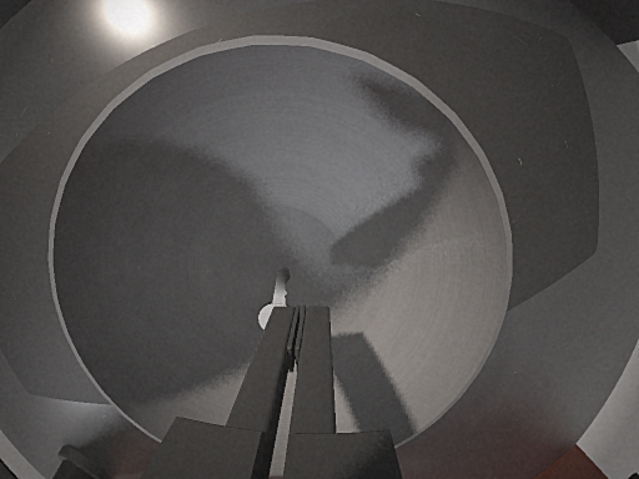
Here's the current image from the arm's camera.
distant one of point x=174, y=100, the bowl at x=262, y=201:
the bowl at x=262, y=201
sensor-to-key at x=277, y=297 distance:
13 centimeters
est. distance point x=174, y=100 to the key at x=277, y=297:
10 centimeters
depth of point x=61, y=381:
14 centimeters
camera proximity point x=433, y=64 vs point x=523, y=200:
point x=433, y=64
